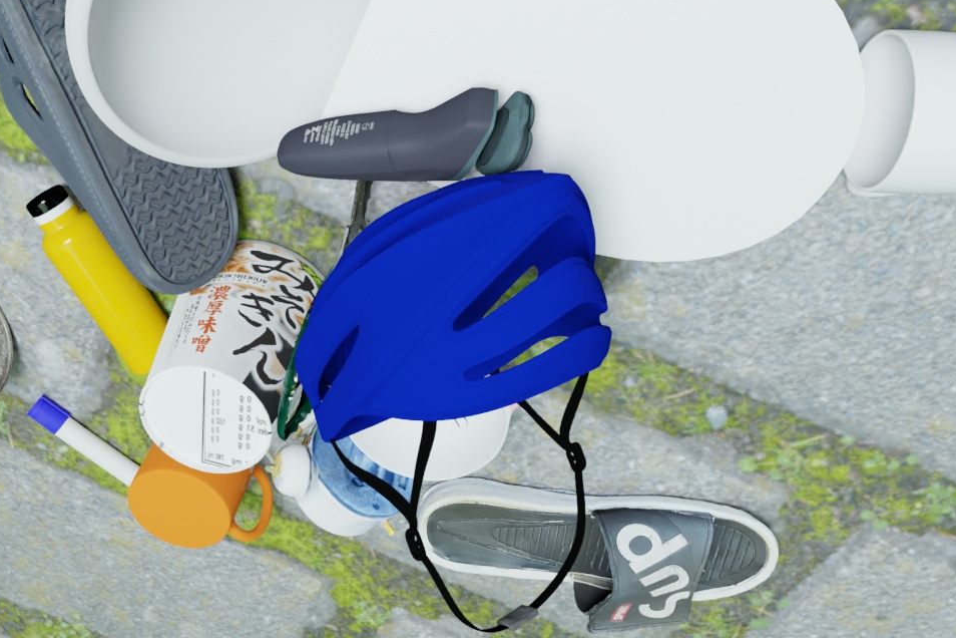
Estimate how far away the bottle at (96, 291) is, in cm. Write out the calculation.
Edge pixels: (35, 196), (153, 360)
True span: about 14.3 cm
Apparent span = sqrt((153 - 35)^2 + (360 - 196)^2) = 202 px
Focal length: about 920 px
Depth = focal length * true span / apparent span = 920 * 14.3 / 202 = 65.1 cm
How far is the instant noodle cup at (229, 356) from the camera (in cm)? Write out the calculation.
Edge pixels: (257, 239), (191, 467)
True span: about 15.9 cm
Apparent span = sqrt((257 - 191)^2 + (467 - 239)^2) = 237 px
Depth = focal length * true span / apparent span = 920 * 15.9 / 237 = 61.7 cm
